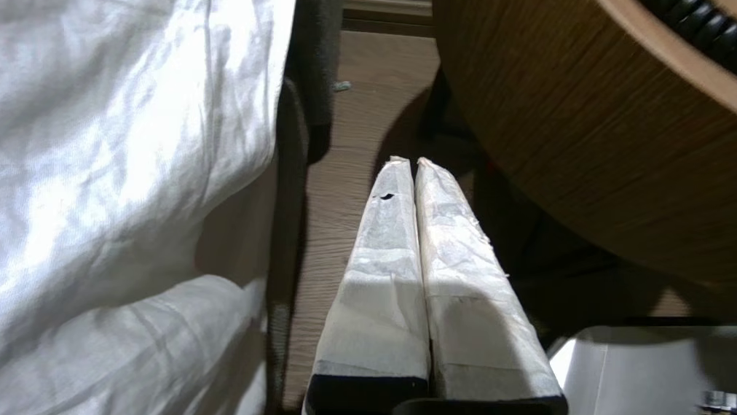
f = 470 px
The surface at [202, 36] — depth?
roughly 183 mm
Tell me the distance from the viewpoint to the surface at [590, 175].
roughly 250 mm
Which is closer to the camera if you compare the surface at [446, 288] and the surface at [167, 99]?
the surface at [446, 288]
